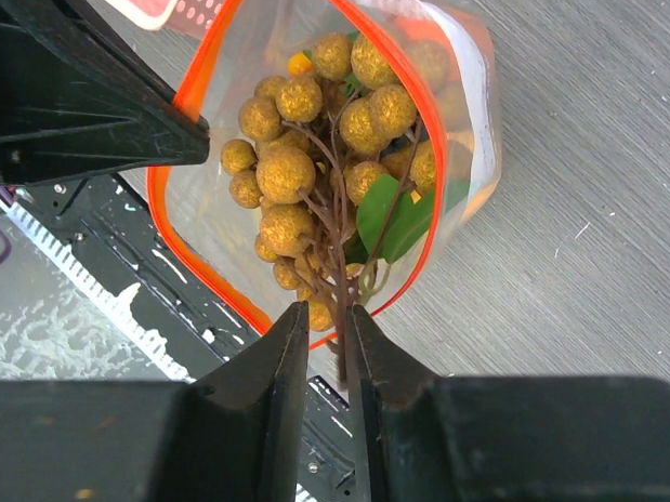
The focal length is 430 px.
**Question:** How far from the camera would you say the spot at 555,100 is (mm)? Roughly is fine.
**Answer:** 337

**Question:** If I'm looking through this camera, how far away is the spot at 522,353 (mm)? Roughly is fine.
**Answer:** 378

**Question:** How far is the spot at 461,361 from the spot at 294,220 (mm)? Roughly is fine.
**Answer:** 262

